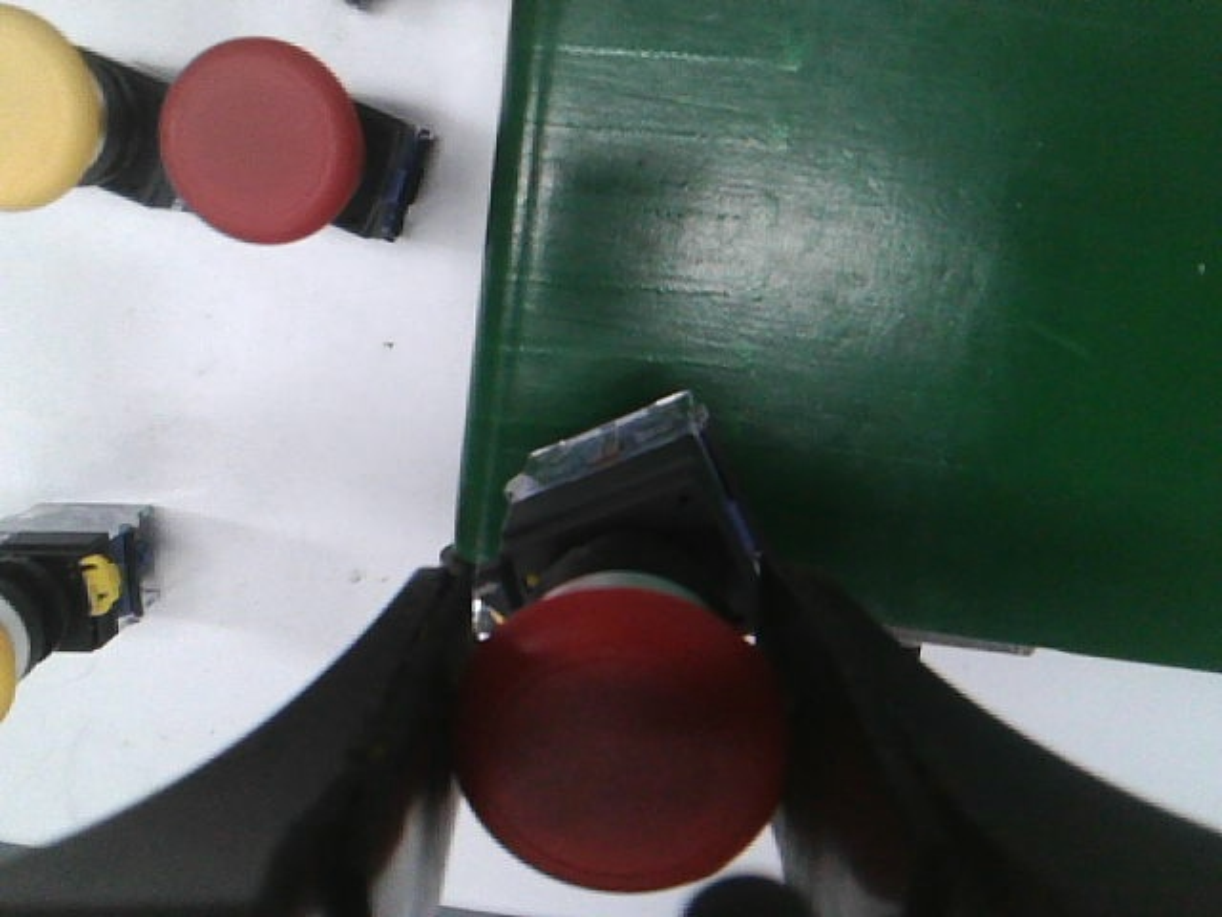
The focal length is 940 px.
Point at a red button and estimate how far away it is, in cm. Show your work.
Location: (260, 128)
Edges: (194, 209), (331, 72)
Span in the image = sqrt((331 - 194)**2 + (209 - 72)**2) = 194 px
Physical span ~ 3.7 cm
Depth = focal length * physical span / span in the image = 940 * 3.7 / 194 = 17.9 cm
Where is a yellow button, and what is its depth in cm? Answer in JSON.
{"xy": [52, 115], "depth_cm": 18.1}
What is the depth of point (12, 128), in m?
0.182
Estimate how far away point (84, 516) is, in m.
0.265
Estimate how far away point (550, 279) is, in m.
0.191
